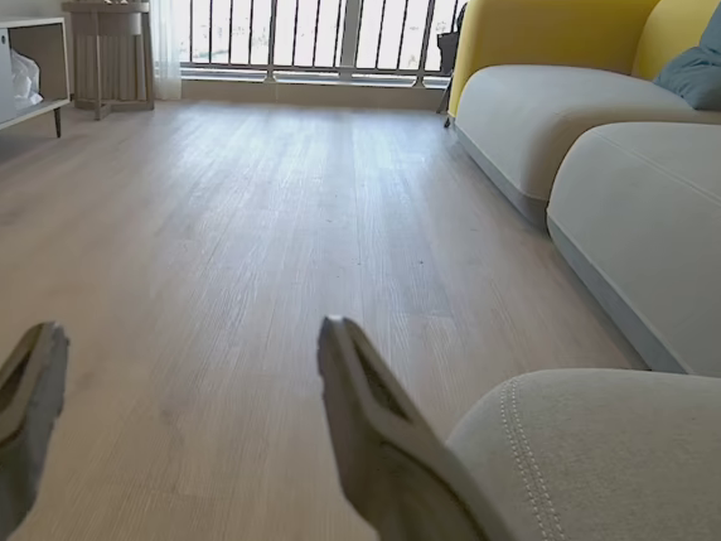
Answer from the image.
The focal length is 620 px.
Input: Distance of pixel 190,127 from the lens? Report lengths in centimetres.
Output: 270.9 cm
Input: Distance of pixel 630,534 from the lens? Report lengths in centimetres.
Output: 36.5 cm
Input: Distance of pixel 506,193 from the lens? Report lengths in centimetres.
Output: 194.8 cm
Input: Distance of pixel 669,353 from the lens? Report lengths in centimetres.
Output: 109.8 cm
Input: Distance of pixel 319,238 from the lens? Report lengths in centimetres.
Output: 163.3 cm
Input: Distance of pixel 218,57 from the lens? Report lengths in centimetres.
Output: 342.7 cm
